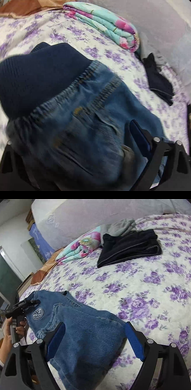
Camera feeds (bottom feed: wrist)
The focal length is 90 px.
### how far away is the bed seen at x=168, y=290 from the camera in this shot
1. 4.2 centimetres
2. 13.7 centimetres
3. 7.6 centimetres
2

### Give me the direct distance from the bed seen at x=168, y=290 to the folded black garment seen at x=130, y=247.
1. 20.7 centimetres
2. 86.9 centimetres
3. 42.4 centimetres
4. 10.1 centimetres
1

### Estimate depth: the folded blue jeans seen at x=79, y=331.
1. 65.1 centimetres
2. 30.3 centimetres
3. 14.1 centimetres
3

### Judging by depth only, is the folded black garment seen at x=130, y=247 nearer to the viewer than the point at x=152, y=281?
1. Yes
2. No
2

